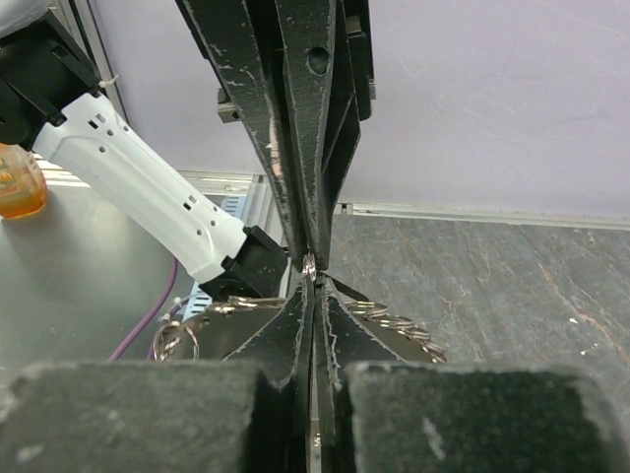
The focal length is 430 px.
**Question:** Find the distance between the spot at (x=563, y=28) and the camera. A rough figure will do.
**Answer:** Approximately 0.55 metres.

**Question:** Find the distance between the spot at (x=579, y=445) and the camera. A rough figure will do.
**Answer:** Approximately 0.03 metres.

**Question:** Find the distance between the spot at (x=283, y=168) and the camera. A rough figure will do.
**Answer:** Approximately 0.16 metres.

**Question:** Find the distance between the spot at (x=569, y=21) and the camera. A rough figure will do.
**Answer:** Approximately 0.54 metres.

**Question:** Find the distance between the spot at (x=98, y=132) and the camera. A rough figure will do.
**Answer:** Approximately 0.36 metres.

**Question:** Find the distance between the spot at (x=465, y=134) and the camera. A rough figure will do.
**Answer:** Approximately 0.67 metres.

